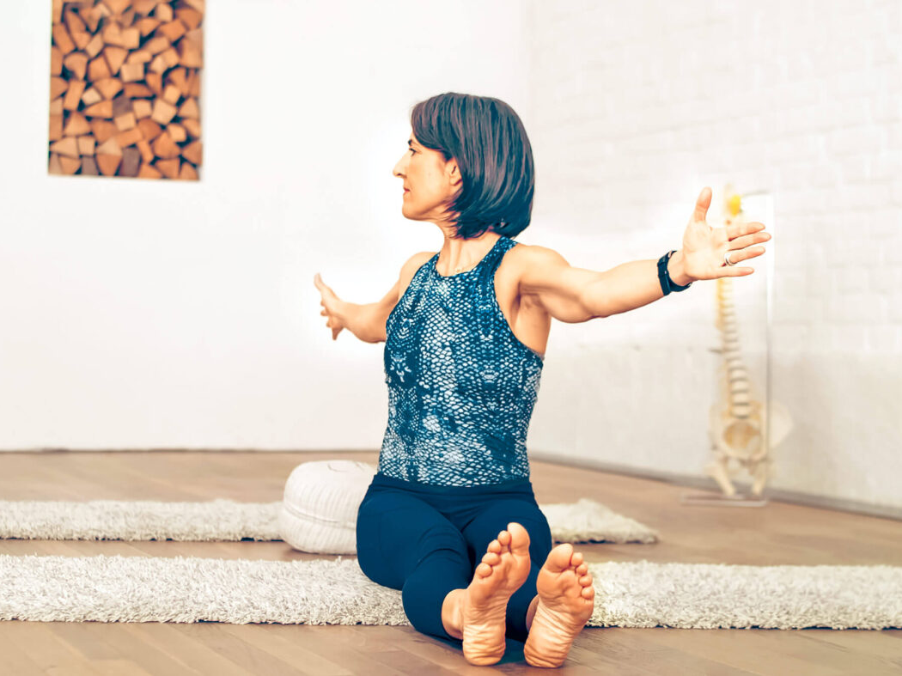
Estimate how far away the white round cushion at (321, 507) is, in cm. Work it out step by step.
Endpoints: (280, 537), (375, 467)
True size ≈ 25.0 cm
Size in pixels = √((375 - 280)² + (537 - 467)²) = 118 px
Focal length ≈ 1180 px
Depth = focal length · true size / size in pixels = 1180 · 25.0 / 118 = 250.0 cm
